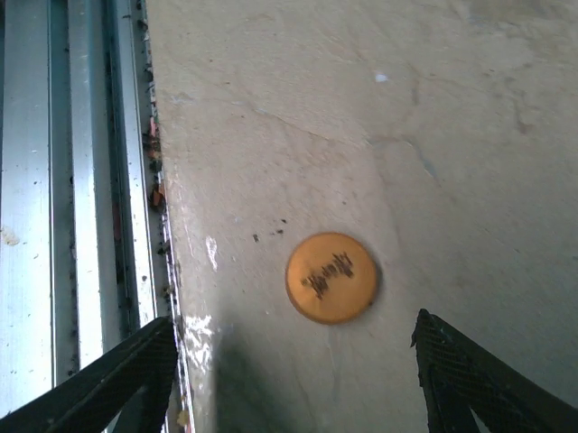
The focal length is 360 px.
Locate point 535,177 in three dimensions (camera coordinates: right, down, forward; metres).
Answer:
(0.090, -0.014, 0.128)

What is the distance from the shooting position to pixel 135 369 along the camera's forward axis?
7.2 cm

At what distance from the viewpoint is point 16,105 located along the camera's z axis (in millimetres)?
150

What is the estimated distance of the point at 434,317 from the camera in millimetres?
87

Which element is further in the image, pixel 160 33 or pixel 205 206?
pixel 160 33

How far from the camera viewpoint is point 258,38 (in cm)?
14.9

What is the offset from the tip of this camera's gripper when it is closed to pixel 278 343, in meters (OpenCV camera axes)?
(-0.005, 0.011, 0.023)

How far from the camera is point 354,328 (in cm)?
11.8

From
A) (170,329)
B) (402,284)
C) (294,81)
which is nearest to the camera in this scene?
(170,329)

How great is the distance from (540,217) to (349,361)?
0.09m

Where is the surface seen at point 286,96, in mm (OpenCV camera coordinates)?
(-1, -47, 142)

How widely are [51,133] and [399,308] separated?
154 millimetres

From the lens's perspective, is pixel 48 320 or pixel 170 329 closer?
pixel 170 329

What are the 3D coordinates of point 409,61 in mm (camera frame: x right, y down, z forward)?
(49, -62, 143)

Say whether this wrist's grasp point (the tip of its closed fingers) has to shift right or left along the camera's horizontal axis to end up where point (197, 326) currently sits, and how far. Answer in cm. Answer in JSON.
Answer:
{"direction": "left", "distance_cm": 3.3}

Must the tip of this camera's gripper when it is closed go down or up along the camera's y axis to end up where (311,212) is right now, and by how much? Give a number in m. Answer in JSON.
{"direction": "up", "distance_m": 0.033}

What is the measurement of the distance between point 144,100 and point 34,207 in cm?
6.2

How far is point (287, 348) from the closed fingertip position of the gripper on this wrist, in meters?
0.03

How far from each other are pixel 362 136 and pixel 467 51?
57 mm

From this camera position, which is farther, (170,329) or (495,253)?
(495,253)

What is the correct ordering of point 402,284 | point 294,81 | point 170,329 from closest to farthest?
point 170,329 → point 402,284 → point 294,81

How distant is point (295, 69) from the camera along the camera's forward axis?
0.14m

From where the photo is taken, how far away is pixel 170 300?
5.12 inches

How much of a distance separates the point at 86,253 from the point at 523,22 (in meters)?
0.20

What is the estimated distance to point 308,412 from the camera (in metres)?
0.11

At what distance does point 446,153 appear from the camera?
0.433 feet

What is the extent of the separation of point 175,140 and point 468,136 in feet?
0.37
